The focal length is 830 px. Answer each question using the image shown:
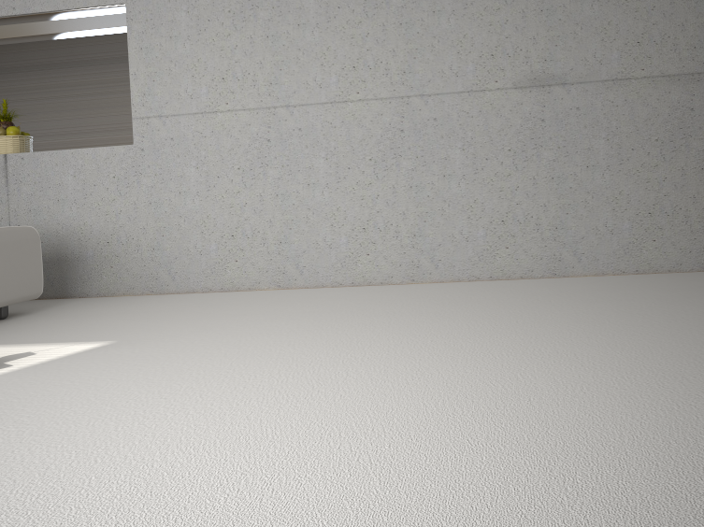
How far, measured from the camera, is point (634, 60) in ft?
16.1

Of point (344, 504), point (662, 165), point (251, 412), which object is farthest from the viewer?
point (662, 165)

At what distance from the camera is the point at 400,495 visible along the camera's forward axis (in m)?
1.69

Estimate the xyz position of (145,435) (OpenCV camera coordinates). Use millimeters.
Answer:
(-543, 449, 2231)

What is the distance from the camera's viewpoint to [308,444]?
6.78ft

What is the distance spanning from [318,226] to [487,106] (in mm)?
1317

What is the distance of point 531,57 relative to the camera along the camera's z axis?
501 cm

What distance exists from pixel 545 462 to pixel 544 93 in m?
3.59

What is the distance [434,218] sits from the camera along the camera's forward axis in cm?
520

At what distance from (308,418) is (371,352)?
2.85ft

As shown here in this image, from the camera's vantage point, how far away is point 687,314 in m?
3.53

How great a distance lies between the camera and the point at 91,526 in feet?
5.38

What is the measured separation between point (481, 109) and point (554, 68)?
51 centimetres

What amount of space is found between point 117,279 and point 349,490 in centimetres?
419

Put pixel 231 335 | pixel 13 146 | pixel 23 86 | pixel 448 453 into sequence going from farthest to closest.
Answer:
pixel 23 86 > pixel 13 146 > pixel 231 335 > pixel 448 453

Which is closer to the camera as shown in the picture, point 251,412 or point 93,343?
point 251,412

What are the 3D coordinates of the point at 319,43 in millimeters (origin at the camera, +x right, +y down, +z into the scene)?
(-211, -1418, 5221)

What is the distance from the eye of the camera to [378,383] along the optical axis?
8.69ft

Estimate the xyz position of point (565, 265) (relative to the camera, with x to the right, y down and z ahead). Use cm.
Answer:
(131, 1, 510)

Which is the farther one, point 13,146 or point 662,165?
point 13,146

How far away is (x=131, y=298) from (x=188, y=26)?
5.99ft

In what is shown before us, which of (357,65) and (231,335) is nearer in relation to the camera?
(231,335)

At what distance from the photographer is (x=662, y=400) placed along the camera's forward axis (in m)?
2.25
